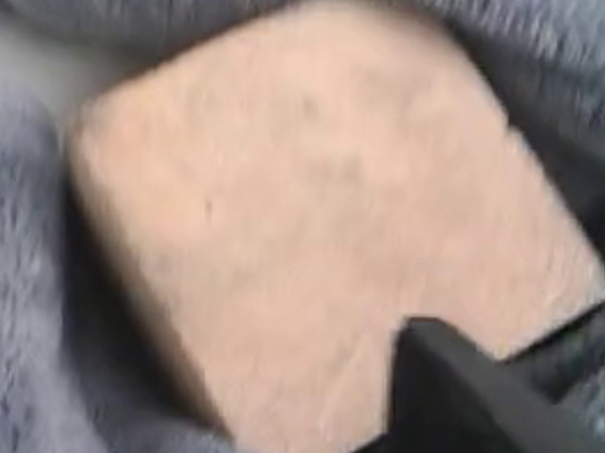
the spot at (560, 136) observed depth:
24cm
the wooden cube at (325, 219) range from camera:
22cm
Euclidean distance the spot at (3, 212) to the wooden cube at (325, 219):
6cm
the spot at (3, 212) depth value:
22cm
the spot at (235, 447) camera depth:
20cm
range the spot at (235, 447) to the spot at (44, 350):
4cm
